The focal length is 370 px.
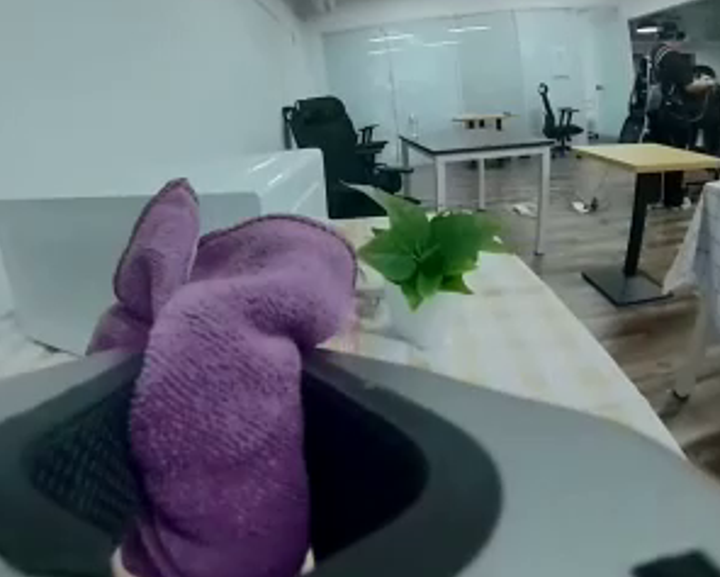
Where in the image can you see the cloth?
(225,395)

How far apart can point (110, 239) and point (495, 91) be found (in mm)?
5757

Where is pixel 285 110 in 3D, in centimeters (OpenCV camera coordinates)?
(-69.0, -180.6, 344.6)

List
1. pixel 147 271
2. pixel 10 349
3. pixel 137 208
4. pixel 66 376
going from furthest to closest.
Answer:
pixel 10 349
pixel 137 208
pixel 147 271
pixel 66 376

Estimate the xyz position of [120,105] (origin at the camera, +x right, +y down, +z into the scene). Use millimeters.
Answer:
(-785, -590, 940)

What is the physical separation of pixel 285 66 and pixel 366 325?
12.701ft

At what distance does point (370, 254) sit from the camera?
44.4 cm

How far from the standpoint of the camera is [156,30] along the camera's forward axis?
1.095 metres

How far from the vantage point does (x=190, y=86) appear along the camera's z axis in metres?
1.451

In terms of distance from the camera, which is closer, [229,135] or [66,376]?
[66,376]

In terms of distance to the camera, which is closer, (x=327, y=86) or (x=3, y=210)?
(x=3, y=210)

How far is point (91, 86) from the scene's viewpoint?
0.783 m

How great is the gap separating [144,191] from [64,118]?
0.756 metres

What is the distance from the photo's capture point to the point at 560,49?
4596mm

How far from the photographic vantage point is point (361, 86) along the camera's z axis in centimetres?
498.0

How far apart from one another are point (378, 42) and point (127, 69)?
4.786 meters

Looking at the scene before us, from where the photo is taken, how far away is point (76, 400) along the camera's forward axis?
0.220 feet

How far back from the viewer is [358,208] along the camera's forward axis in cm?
232.7
